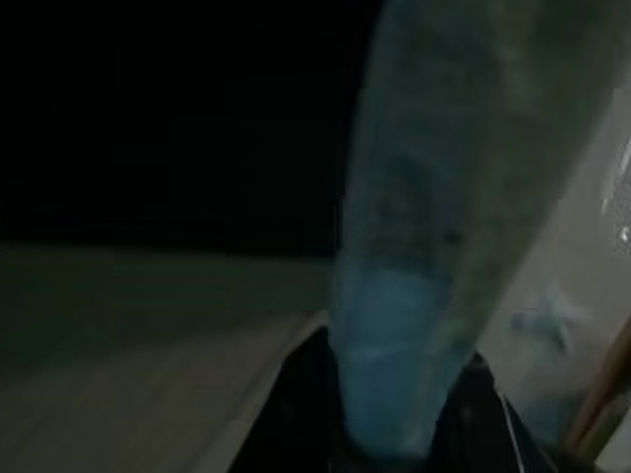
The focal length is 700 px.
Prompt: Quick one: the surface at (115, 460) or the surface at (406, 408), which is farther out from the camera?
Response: surface at (115, 460)

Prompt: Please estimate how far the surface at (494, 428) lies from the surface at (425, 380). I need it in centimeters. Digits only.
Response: 1.4

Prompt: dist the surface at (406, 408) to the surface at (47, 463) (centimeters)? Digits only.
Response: 90.7

